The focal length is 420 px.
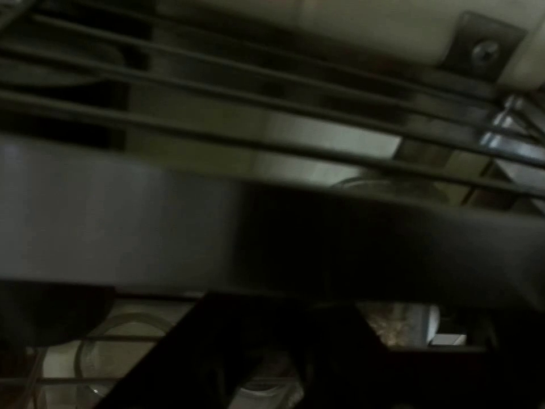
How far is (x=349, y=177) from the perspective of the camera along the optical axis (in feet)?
0.552

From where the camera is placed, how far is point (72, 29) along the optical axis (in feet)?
0.329

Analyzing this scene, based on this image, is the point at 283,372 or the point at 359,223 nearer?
the point at 359,223

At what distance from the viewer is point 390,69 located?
5.43 inches

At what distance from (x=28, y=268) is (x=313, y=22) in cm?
10.4

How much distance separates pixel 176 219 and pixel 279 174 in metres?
0.104

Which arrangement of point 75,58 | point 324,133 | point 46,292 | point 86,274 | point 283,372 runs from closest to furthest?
point 86,274, point 75,58, point 46,292, point 324,133, point 283,372

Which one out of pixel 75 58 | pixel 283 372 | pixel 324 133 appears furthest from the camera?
pixel 283 372

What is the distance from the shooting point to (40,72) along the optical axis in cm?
8.5

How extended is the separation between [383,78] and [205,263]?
9.9cm

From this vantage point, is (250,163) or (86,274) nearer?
(86,274)

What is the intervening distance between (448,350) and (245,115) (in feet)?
0.320

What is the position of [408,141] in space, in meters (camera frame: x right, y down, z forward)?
(0.053, -0.025, 0.160)

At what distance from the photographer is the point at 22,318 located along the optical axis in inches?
4.94

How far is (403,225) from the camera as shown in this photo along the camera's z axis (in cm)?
6.8

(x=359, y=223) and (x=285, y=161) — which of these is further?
(x=285, y=161)

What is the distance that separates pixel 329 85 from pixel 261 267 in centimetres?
7.0

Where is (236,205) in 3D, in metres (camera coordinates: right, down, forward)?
(-0.005, 0.000, 0.062)

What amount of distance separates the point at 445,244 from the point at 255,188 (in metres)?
0.037

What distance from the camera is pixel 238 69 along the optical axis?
11.6 centimetres

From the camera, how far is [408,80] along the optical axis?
0.461ft

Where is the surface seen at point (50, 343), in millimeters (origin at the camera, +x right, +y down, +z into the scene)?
(-68, 43, 134)

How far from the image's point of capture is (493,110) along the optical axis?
148 millimetres
